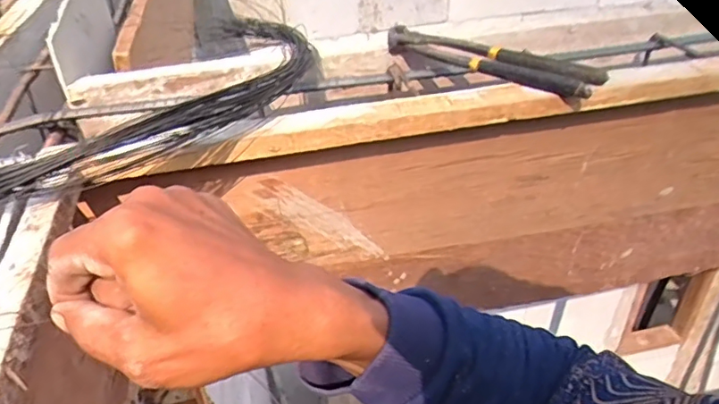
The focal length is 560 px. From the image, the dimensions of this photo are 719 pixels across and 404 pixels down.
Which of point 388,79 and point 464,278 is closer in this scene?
point 388,79

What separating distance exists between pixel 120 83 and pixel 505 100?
14.85 inches

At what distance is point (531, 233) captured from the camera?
628mm

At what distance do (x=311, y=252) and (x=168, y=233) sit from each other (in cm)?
34.1

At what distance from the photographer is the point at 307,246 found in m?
0.564

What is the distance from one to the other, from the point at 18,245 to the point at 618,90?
50.2cm

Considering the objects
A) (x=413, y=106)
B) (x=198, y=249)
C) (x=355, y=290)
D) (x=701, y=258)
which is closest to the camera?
(x=198, y=249)

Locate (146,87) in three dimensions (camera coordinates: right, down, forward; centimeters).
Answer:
(-21.6, -11.7, 56.6)

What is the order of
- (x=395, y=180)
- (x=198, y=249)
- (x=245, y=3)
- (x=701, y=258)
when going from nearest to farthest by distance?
(x=198, y=249), (x=395, y=180), (x=701, y=258), (x=245, y=3)

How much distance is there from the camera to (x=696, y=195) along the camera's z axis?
26.32 inches

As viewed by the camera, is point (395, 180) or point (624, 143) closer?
point (395, 180)

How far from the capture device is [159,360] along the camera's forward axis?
0.762 feet

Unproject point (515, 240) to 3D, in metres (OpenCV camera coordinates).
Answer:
(0.176, 0.044, 0.629)

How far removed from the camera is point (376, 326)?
0.275m

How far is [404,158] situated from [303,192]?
0.328ft

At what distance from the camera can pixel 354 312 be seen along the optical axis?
0.267 m

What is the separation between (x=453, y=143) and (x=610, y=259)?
0.301m

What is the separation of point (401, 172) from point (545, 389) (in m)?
0.250

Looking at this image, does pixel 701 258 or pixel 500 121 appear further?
pixel 701 258

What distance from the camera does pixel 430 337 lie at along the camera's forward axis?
30.1cm

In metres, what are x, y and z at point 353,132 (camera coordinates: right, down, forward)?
(-0.005, -0.058, 0.467)

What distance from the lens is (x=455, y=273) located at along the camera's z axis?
2.094 feet

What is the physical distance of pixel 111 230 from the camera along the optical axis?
0.224m
